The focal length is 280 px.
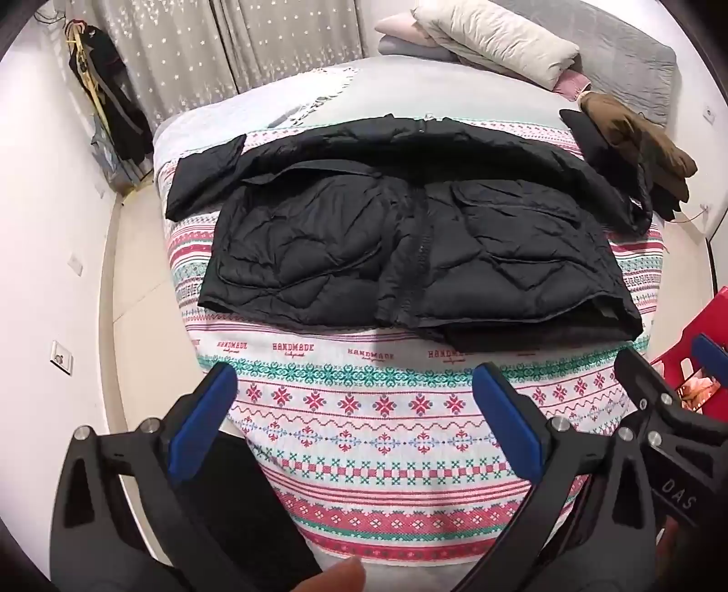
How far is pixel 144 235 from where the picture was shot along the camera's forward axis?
1085mm

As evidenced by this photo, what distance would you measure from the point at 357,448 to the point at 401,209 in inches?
6.56

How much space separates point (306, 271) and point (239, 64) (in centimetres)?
220.7

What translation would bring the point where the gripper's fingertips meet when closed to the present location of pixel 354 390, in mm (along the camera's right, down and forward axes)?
(-1, 35, 61)

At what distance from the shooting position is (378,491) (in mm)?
150

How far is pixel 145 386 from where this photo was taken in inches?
26.43

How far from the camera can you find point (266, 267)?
0.214 meters

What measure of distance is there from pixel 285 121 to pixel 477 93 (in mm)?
604

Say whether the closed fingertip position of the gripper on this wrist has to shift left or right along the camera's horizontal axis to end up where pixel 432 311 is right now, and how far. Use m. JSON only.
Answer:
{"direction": "right", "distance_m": 0.043}

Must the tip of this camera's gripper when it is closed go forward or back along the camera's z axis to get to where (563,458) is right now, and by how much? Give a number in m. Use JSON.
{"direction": "back", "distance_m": 0.084}

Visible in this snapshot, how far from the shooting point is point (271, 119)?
0.594 meters

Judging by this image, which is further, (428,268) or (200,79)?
(200,79)

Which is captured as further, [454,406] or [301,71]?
[301,71]

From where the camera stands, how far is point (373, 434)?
6.85 inches

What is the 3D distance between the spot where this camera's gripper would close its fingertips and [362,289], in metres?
0.069

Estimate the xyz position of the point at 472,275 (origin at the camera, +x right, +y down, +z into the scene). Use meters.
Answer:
(0.069, -0.010, 0.156)

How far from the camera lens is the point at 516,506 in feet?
0.423

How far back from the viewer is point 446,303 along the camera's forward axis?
0.499 feet

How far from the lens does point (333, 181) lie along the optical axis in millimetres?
218

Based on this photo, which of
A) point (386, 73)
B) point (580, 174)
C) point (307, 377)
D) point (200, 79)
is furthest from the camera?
point (200, 79)

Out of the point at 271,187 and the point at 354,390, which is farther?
the point at 271,187

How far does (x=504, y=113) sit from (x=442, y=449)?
2.549 feet

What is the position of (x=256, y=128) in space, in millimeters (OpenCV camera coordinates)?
(-239, -393, 565)

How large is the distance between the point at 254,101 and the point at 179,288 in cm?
82.7

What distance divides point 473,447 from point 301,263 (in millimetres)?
181

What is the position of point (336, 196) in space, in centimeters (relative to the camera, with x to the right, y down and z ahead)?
(-1.5, -7.3, 20.7)

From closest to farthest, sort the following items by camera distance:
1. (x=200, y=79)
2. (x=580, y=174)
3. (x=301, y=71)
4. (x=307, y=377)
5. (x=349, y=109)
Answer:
(x=307, y=377), (x=580, y=174), (x=349, y=109), (x=200, y=79), (x=301, y=71)
